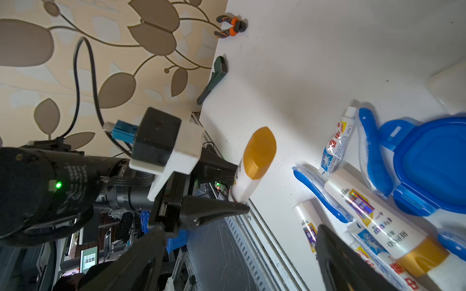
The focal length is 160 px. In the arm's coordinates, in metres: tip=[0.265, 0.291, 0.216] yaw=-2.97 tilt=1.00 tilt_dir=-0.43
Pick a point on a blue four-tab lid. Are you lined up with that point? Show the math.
Blue four-tab lid: at (428, 147)
Where the gripper would land, going straight down: (354, 188)
Error right in the picture: about 0.064 m
Error up in the picture: about 0.051 m
Picture right, in the arm's axes = (cos(yaw), sin(yaw)) = (cos(-2.97), sin(-2.97)) = (-0.985, -0.171)
Picture up, in the arm's axes = (-sin(yaw), cos(yaw)) = (0.171, -0.985)
Move = error right * picture right + error up * picture up = 0.064 * (-0.985, -0.171) + 0.051 * (0.171, -0.985) = (-0.054, -0.061) m
New position = tip + move = (0.265, 0.291) + (-0.054, -0.061) = (0.211, 0.230) m
Distance to move = sqrt((-0.054)^2 + (-0.061)^2) = 0.081 m
Lined up (within 0.02 m)? 0.081 >= 0.02, so no
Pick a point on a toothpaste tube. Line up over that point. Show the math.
Toothpaste tube: at (332, 156)
Where the gripper would land, going straight down: (354, 188)
Error right in the picture: about -0.030 m
Error up in the picture: about 0.038 m
Picture right, in the arm's axes = (cos(yaw), sin(yaw)) = (cos(-2.97), sin(-2.97)) = (-0.985, -0.171)
Picture up, in the arm's axes = (-sin(yaw), cos(yaw)) = (0.171, -0.985)
Move = error right * picture right + error up * picture up = -0.030 * (-0.985, -0.171) + 0.038 * (0.171, -0.985) = (0.036, -0.032) m
New position = tip + move = (0.265, 0.291) + (0.036, -0.032) = (0.301, 0.259) m
Distance to move = sqrt(0.036^2 + (-0.032)^2) = 0.048 m
Already lined up (within 0.02 m)? 0.048 >= 0.02, so no
